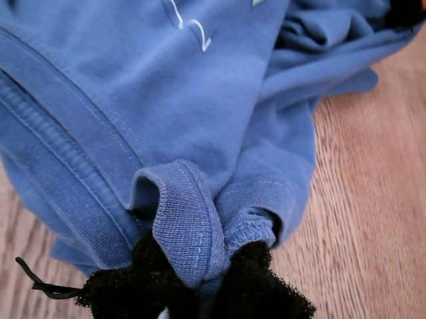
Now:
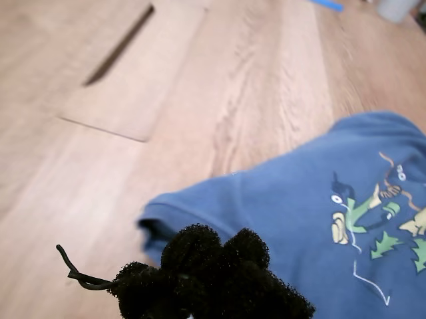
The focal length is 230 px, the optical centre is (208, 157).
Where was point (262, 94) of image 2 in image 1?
out of view
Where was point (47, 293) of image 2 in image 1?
out of view
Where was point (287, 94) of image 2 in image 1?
out of view
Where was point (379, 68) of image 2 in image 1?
out of view
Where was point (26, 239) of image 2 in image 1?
out of view
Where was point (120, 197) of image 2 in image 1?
out of view
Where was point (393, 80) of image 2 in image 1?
out of view
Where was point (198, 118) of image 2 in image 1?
out of view
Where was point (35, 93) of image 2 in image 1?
out of view
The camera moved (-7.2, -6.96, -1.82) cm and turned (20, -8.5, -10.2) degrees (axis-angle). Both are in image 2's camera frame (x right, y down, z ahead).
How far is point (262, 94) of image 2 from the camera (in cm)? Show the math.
Same point in image 1: out of view, so can't triangulate
Estimated depth ≈ 29.5 cm
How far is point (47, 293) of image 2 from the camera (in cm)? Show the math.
Same point in image 1: out of view, so can't triangulate
Estimated depth ≈ 14.1 cm
